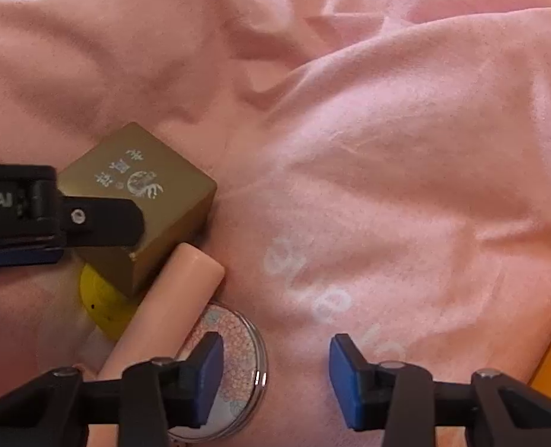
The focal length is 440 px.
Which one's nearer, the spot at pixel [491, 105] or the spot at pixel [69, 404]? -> The spot at pixel [69, 404].
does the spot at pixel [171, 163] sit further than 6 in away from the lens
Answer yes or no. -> Yes.
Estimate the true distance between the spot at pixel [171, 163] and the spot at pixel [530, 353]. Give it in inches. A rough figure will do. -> 8 in.
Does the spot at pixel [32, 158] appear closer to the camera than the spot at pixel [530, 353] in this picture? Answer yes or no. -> No.
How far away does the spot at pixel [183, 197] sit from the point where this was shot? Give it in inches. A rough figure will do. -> 8 in.
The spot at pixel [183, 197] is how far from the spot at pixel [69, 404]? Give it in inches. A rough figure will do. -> 5 in.
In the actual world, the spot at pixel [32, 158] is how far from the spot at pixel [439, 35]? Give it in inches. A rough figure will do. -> 8 in.
